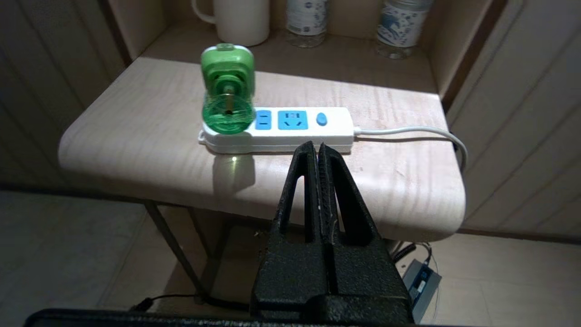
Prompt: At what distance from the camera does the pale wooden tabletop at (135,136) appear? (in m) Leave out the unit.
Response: 0.354

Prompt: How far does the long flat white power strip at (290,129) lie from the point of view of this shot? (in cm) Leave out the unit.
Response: 31.6

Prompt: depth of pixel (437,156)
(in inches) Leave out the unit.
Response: 13.2

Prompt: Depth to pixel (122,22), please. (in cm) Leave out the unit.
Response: 44.8

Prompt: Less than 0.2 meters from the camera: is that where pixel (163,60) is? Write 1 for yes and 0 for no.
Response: 0

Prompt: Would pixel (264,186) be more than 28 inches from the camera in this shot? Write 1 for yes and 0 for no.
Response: 0

